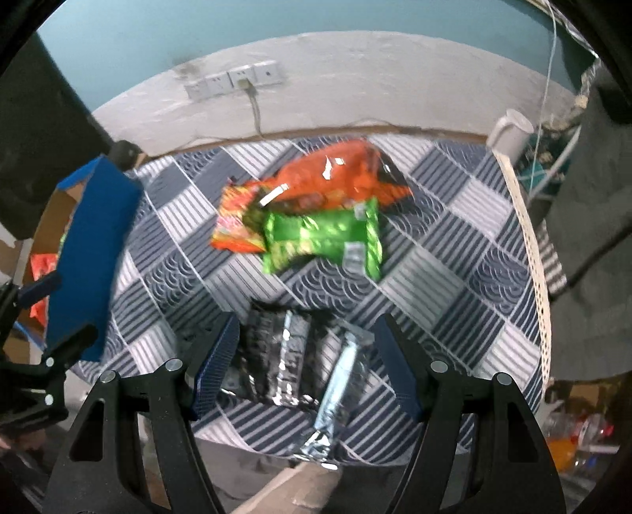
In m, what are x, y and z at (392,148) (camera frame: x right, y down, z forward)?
(0.123, -0.152, 0.308)

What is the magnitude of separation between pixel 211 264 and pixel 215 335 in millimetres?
222

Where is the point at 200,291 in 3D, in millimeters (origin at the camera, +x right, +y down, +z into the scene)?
(-132, 45, 285)

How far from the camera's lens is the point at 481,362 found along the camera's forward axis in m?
0.199

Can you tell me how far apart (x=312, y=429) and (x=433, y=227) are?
0.856 ft

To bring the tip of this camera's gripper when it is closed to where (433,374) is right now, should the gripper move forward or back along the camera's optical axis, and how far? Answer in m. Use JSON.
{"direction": "back", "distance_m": 0.063}

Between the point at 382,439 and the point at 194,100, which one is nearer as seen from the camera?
the point at 382,439

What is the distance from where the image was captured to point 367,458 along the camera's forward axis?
0.549 feet

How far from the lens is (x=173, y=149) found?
0.904m

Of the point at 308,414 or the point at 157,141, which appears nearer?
the point at 308,414

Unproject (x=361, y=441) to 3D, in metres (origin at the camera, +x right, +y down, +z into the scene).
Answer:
(0.053, 0.176, 0.178)

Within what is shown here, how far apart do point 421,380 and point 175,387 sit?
81 mm

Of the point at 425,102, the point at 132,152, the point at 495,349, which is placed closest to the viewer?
the point at 495,349

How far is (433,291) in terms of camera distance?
0.246 m

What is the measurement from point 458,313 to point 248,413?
0.817ft

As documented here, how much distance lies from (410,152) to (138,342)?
0.458 metres

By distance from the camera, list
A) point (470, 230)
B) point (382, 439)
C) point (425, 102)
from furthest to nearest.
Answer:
1. point (425, 102)
2. point (470, 230)
3. point (382, 439)

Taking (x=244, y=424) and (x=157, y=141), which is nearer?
(x=244, y=424)

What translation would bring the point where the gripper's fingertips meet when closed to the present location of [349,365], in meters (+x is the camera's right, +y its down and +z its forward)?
(0.039, 0.063, 0.074)

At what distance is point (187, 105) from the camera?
0.703 m

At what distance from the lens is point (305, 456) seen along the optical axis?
158 millimetres

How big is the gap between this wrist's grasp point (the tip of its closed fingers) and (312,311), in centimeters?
11.3

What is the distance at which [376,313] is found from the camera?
251 mm

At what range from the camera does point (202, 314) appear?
0.895ft

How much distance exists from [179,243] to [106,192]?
16.4 centimetres

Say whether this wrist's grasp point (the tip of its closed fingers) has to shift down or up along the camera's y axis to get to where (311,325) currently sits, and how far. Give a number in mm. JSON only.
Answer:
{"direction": "down", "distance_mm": 31}

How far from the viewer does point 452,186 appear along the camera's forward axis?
0.283 m
